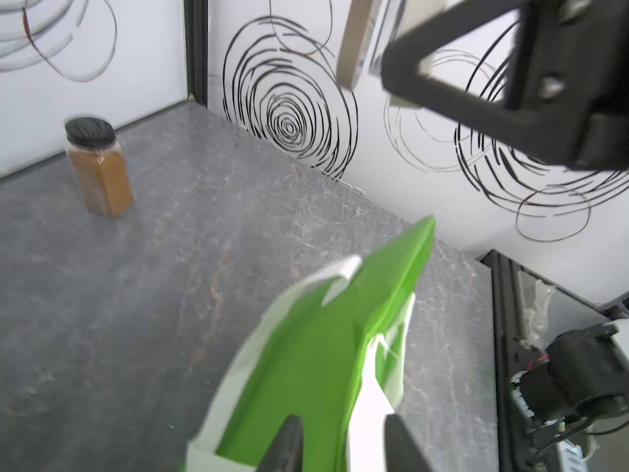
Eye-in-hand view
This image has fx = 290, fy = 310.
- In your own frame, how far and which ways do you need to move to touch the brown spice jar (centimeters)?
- Left: 27.4 centimetres, then up: 3.3 centimetres, then forward: 28.0 centimetres.
